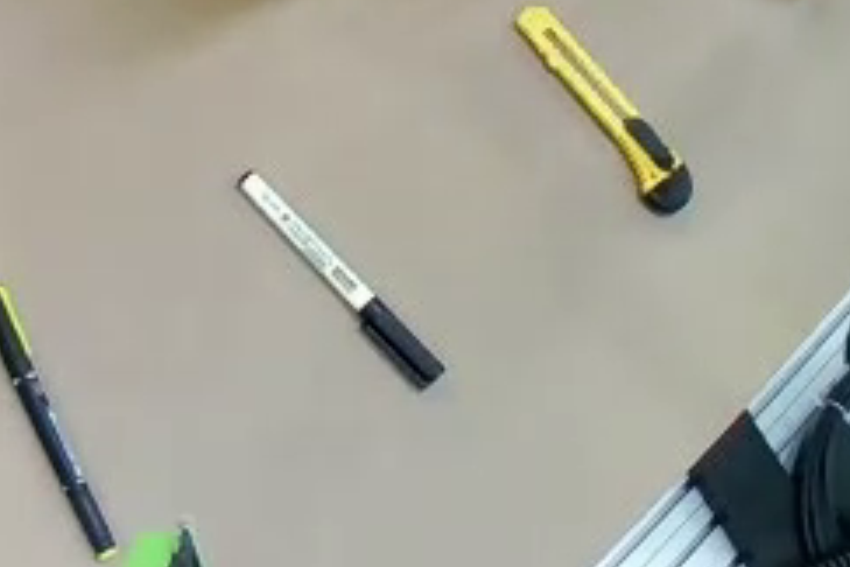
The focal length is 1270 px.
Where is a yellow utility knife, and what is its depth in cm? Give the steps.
Position in the image: (662, 176)
Edge pixels: (537, 9), (681, 207)
Size in the image = sqrt((681 - 537)^2 + (207 - 9)^2) = 245 px
Physical size: about 14.2 cm
Distance = focal length * physical size / size in the image = 1270 * 14.2 / 245 = 73.6 cm
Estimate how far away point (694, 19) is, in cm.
80.2
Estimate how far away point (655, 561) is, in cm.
77.7
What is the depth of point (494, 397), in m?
0.621
